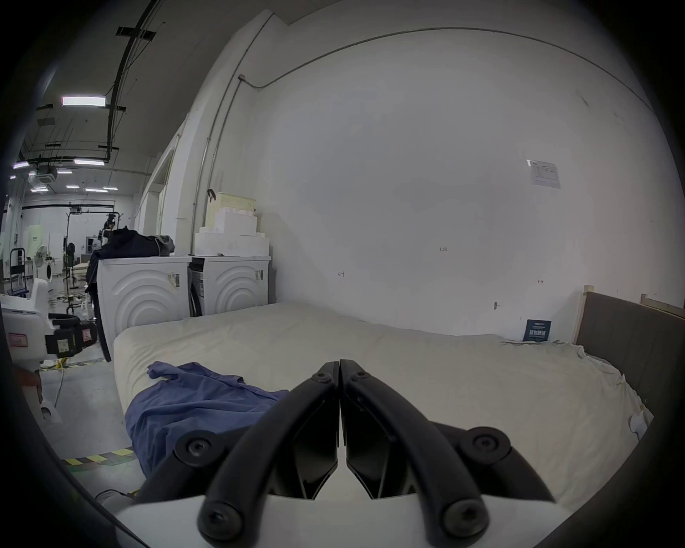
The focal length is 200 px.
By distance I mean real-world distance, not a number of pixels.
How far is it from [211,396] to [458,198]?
1.372 m

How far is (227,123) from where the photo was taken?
1.649 m

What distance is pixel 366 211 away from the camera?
1.255 meters

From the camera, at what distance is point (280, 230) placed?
1.629 metres

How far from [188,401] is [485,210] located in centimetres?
145.8

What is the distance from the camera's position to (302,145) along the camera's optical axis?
148.6 centimetres

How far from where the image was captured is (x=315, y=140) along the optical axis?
4.664ft

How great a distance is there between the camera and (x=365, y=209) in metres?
1.257

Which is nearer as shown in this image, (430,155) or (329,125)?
(430,155)

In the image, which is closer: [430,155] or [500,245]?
[500,245]

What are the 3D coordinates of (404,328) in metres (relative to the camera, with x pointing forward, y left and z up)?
(1.163, -0.373, -0.323)

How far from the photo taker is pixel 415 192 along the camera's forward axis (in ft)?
3.599

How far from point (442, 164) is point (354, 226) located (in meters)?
0.689

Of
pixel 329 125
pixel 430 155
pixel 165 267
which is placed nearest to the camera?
pixel 165 267

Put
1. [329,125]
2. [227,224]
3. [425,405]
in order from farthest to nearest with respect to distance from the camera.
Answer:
[329,125] → [227,224] → [425,405]

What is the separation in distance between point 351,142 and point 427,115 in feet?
1.901

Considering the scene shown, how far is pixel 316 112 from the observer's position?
55.30 inches

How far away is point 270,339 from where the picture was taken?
31.79 inches

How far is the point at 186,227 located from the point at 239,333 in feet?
4.828

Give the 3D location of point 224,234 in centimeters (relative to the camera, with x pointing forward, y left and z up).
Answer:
(119.0, 79.0, 27.0)

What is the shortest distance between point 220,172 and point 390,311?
217.5 cm

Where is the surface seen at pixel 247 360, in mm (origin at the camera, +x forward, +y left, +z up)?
(607, 329, -295)

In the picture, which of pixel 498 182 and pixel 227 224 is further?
pixel 227 224
